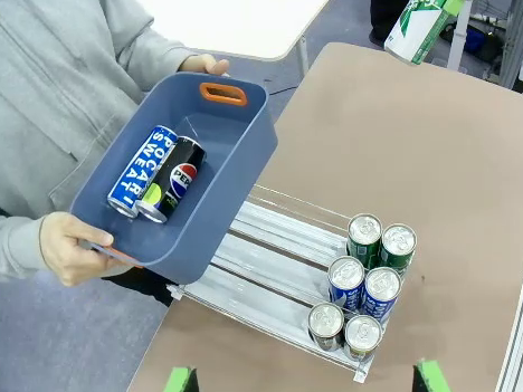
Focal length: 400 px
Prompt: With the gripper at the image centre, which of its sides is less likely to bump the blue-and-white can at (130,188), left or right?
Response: Right

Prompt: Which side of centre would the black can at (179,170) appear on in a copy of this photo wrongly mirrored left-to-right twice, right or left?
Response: Left

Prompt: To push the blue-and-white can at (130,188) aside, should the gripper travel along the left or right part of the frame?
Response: Left

